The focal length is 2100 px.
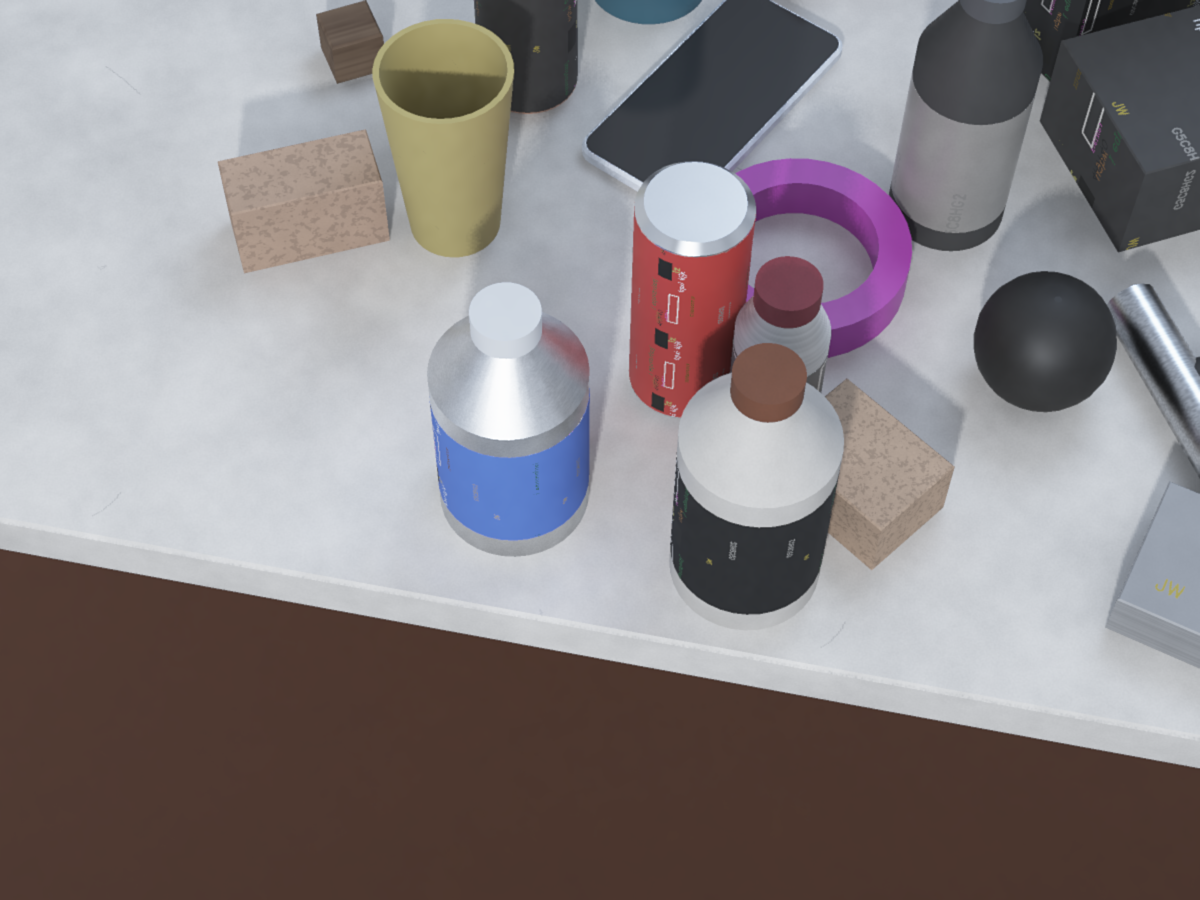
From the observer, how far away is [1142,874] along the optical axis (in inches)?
73.06

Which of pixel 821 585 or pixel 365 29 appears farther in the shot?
pixel 365 29

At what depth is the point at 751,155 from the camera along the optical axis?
1.10 m

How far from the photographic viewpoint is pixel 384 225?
1055 millimetres

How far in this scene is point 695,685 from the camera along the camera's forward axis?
1.95 metres

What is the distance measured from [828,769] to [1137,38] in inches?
38.75

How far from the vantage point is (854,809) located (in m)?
1.89

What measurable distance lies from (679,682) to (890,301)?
98.0 cm

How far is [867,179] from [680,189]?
17.9 centimetres

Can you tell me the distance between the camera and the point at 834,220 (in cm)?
107.4

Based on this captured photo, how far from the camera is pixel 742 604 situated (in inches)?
36.52

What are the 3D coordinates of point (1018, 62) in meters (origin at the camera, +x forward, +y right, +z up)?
(0.967, 0.193, 0.179)

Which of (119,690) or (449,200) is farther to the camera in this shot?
(119,690)

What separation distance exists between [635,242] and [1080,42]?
289 mm

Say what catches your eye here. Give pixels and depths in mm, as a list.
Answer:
- bottle [754, 491]: 856 mm
- block [349, 40]: 1103 mm

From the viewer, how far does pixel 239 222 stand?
1021 mm

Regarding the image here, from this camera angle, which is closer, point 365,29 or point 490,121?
point 490,121

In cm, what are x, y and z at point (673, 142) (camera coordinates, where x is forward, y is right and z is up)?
(109.3, 3.8, 16.0)
